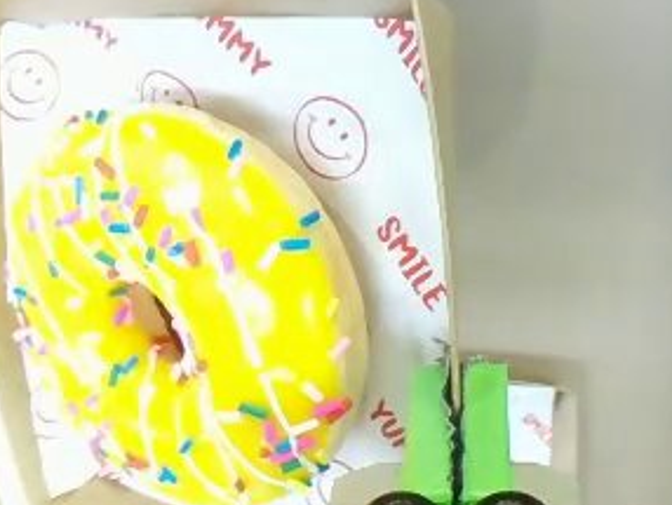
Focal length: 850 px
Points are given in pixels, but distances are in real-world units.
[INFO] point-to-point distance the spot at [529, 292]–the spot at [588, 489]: 107 mm
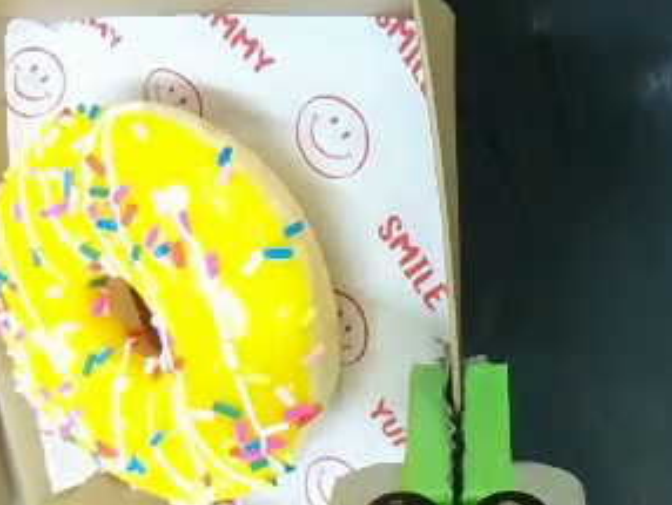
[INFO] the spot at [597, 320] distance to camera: 291 mm
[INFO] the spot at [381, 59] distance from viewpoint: 156 mm
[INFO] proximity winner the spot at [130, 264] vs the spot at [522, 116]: the spot at [130, 264]
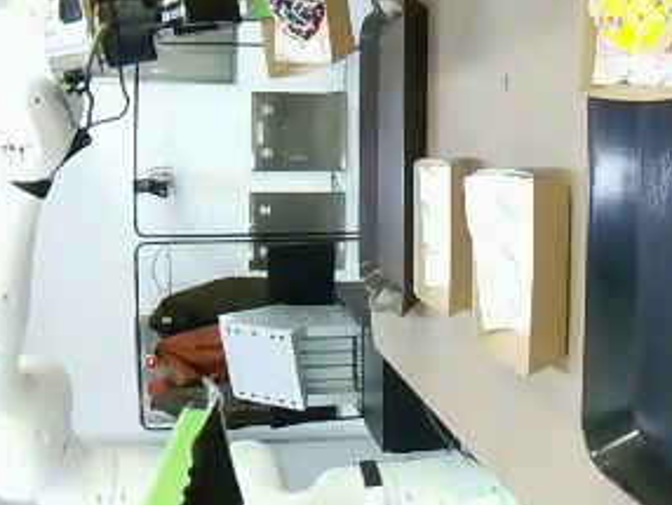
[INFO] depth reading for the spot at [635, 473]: 451 mm
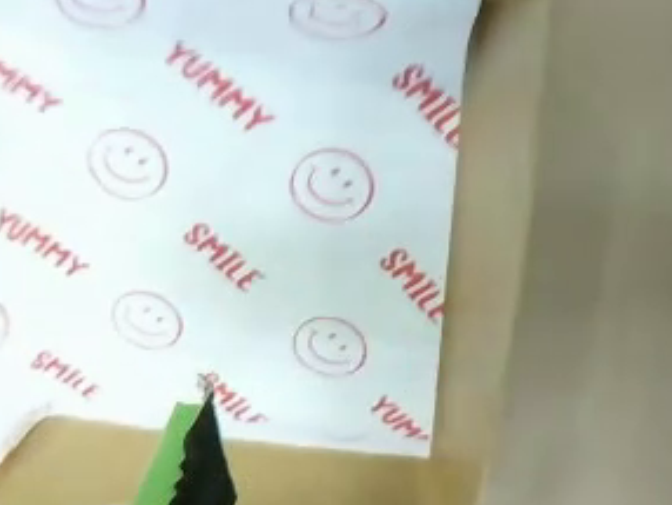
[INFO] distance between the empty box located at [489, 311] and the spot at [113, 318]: 91 mm
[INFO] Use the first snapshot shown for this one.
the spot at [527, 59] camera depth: 363 mm
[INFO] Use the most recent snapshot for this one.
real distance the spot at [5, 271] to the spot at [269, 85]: 77 mm
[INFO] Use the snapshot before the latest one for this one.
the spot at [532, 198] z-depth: 573 mm
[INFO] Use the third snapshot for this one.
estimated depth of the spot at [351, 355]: 2287 mm
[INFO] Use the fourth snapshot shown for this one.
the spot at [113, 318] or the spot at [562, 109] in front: the spot at [562, 109]
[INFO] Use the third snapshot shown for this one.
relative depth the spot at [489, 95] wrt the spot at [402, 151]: -314 mm
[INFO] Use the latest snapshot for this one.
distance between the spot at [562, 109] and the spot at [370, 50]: 42 mm
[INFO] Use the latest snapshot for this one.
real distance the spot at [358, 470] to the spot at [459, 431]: 30 mm
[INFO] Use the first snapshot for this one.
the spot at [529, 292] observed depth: 386 mm
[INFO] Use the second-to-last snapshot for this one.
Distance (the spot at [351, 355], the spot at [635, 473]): 1847 mm
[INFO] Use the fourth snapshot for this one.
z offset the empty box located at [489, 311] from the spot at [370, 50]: 27 mm
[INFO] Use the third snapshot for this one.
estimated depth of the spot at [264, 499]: 1117 mm
